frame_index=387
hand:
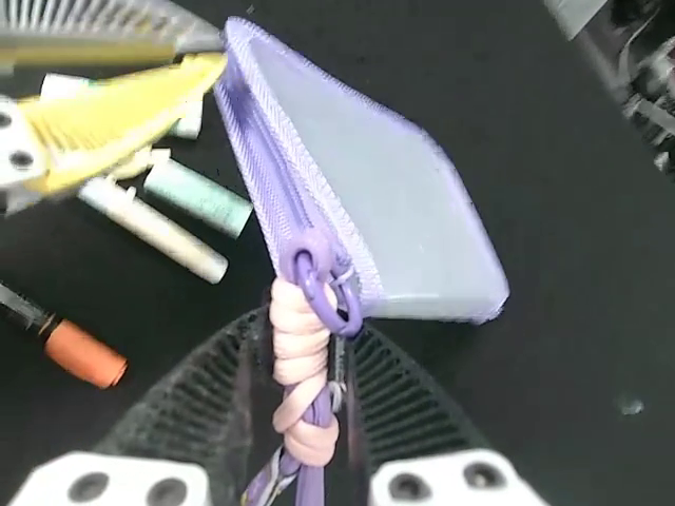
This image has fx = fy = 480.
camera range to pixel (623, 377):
36.4 cm
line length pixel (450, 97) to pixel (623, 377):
24.9 cm
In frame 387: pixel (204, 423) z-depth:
8.9 cm
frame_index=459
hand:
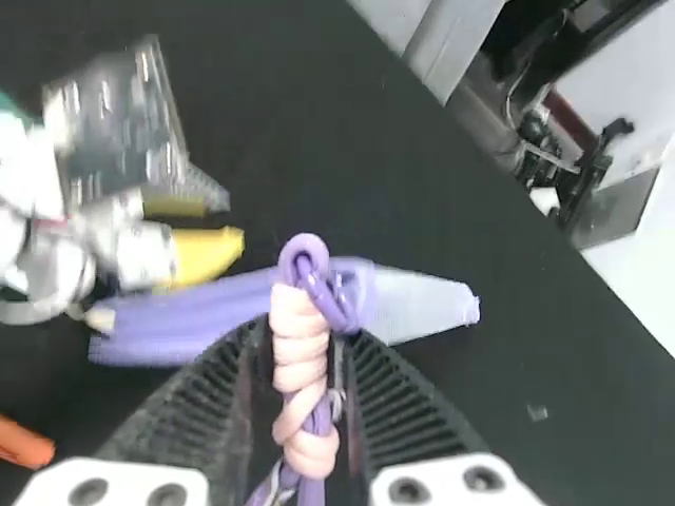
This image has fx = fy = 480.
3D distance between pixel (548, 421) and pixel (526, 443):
3.1 cm
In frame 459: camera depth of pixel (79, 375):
28.7 cm
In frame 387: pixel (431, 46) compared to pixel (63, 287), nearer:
pixel (63, 287)
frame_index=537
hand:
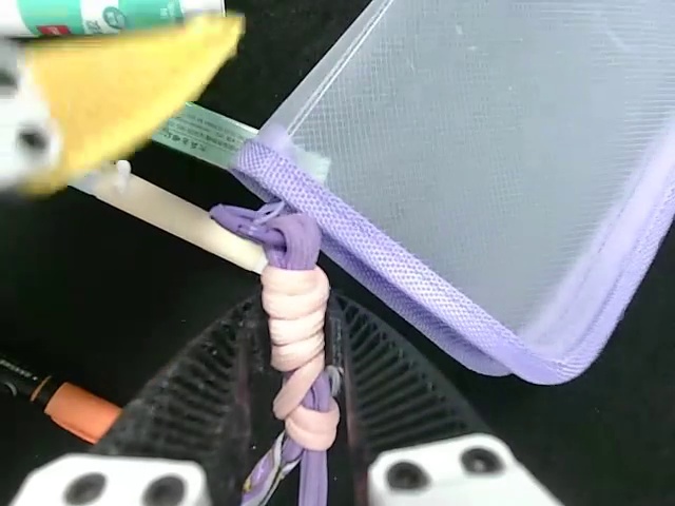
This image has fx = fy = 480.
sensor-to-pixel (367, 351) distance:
10.9 cm
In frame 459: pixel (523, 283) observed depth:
43.7 cm
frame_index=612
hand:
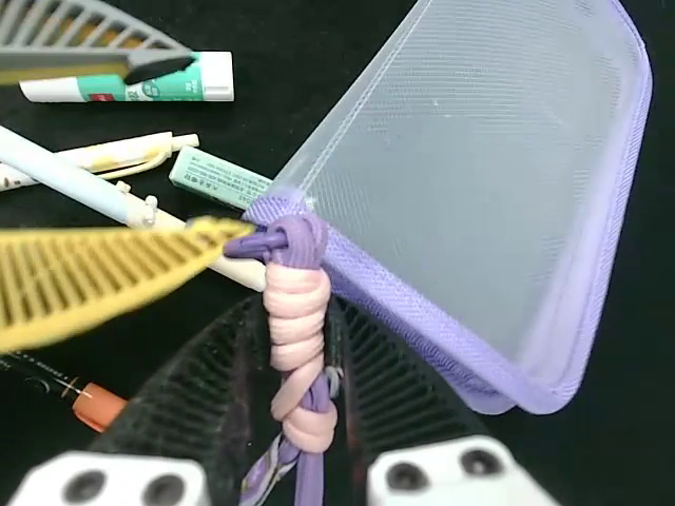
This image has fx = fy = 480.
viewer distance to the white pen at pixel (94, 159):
19.8 cm
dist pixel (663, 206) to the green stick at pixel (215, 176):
22.6 cm
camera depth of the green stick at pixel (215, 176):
20.0 cm
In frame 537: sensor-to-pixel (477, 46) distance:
18.3 cm
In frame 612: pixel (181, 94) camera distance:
20.1 cm
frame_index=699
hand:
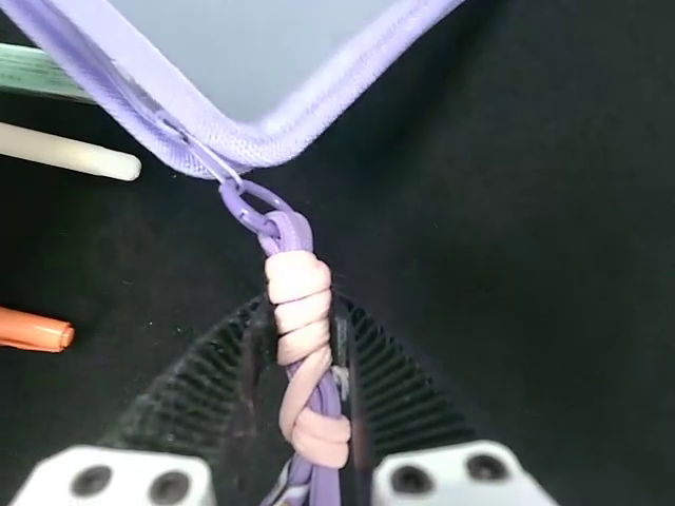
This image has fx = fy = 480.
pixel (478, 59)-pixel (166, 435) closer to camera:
pixel (166, 435)
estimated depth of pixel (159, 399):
9.2 cm
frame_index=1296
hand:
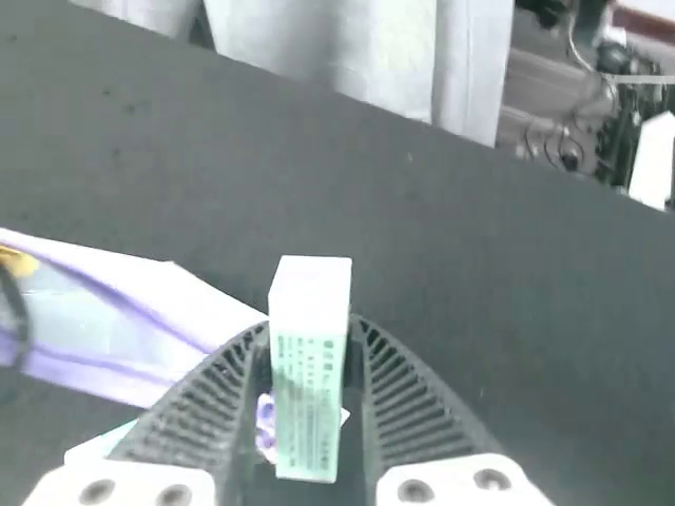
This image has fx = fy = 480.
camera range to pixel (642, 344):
34.8 cm
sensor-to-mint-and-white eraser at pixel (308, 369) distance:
12.2 cm
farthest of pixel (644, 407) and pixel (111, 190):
pixel (111, 190)
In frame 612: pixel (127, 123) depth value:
21.0 cm
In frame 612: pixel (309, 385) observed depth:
11.7 cm
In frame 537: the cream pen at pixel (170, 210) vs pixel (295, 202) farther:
the cream pen at pixel (170, 210)
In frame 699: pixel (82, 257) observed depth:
21.1 cm
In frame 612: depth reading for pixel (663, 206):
24.8 cm
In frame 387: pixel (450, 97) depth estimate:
34.7 cm
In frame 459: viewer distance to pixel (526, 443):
38.9 cm
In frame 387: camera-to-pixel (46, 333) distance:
25.5 cm
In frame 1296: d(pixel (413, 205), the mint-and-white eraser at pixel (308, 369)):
28.6 cm
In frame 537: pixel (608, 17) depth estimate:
18.8 cm
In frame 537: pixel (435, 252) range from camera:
18.5 cm
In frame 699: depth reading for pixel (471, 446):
8.0 cm
